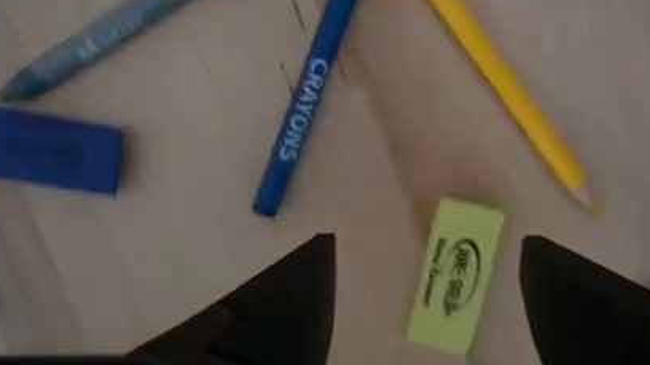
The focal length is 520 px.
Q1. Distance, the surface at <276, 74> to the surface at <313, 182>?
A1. Approximately 35 millimetres.

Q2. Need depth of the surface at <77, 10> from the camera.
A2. Maybe 165 millimetres.

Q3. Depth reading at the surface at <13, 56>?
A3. 169 millimetres.

